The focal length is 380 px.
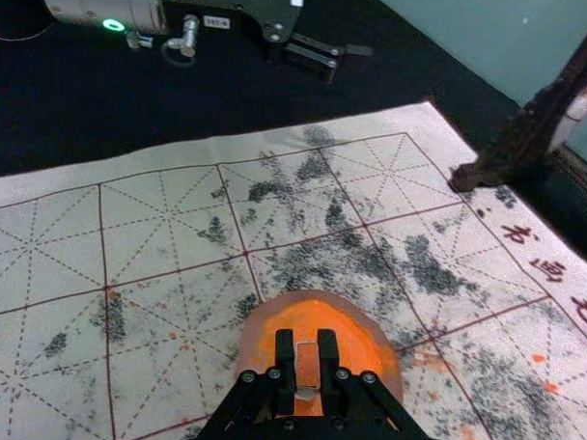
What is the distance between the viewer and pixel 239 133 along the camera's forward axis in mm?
369

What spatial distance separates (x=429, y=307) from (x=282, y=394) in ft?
0.533

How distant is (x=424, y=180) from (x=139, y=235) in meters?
0.247

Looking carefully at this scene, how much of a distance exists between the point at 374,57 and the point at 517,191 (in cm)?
25.6

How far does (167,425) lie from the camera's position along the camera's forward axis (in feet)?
0.675

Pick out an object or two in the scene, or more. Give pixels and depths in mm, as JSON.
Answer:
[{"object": "small orange-ended block", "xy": [306, 362], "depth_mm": 146}, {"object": "dish", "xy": [364, 349], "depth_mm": 222}]

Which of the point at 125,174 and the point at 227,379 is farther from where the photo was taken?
the point at 125,174

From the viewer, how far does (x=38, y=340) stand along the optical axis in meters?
0.228

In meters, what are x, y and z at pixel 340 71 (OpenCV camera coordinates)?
(0.033, -0.106, 0.271)

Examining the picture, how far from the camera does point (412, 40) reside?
532 mm

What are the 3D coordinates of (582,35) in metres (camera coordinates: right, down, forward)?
(0.277, -0.178, 0.366)

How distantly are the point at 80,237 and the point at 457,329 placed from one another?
27.5cm

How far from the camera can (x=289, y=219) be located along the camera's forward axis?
0.305m

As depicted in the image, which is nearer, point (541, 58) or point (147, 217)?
point (147, 217)

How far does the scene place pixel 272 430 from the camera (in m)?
0.098

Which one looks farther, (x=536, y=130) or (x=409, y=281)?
(x=536, y=130)

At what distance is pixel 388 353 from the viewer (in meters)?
0.222

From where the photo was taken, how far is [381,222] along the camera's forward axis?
311 mm
